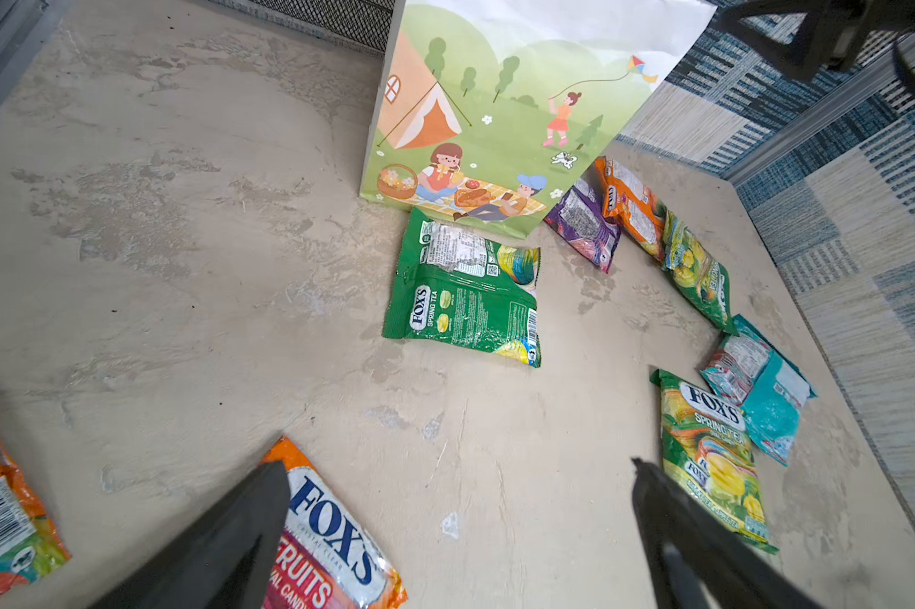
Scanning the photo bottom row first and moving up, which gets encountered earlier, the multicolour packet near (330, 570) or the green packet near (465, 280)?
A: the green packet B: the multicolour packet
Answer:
B
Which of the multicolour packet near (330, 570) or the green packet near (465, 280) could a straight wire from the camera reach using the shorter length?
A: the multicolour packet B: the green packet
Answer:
A
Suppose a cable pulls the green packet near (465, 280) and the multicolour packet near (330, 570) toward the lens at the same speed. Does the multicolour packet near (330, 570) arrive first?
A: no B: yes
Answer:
B
